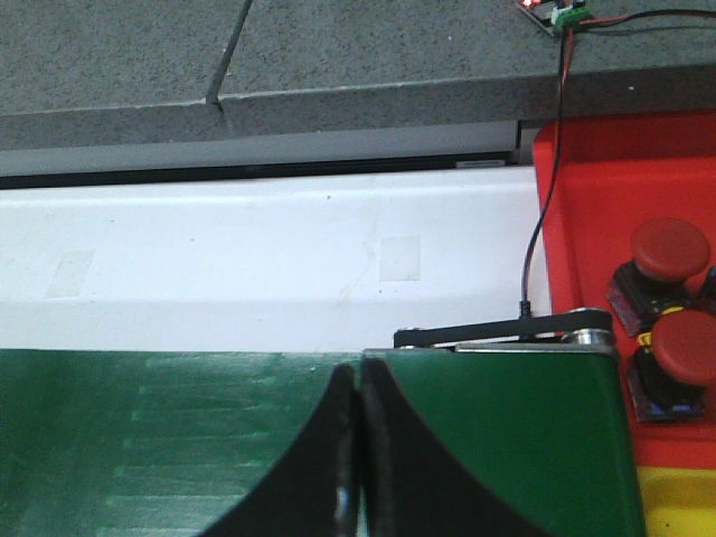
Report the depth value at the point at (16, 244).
About 0.496 m.

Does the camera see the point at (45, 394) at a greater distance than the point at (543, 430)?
Yep.

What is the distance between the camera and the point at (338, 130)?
About 0.416 m.

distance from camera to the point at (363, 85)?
About 0.383 m.

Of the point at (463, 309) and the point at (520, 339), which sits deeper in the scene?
The point at (463, 309).

